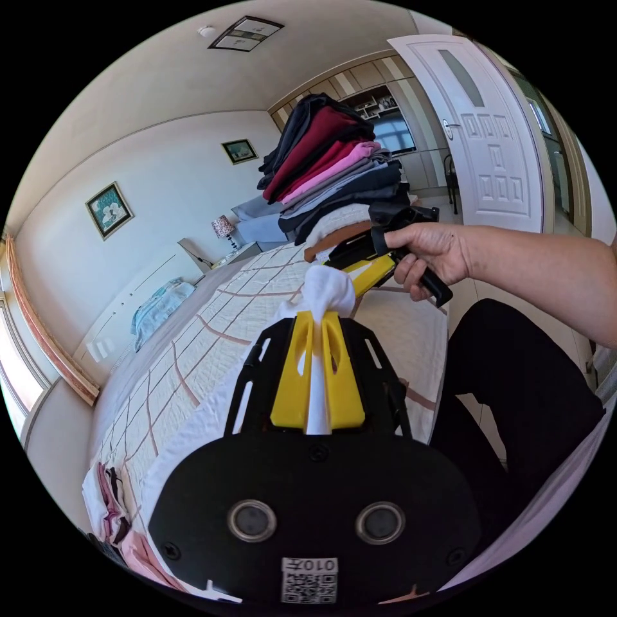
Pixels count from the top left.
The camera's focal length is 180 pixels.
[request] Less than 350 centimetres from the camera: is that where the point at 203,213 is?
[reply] yes
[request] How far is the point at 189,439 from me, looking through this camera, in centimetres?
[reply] Roughly 27.6 centimetres from the viewpoint.
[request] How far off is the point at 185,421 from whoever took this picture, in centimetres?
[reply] That's 33.1 centimetres.
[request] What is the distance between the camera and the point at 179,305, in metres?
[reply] It's 1.462 metres away.
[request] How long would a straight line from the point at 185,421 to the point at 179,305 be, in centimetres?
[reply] It's about 151.3 centimetres.
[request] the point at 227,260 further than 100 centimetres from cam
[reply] yes
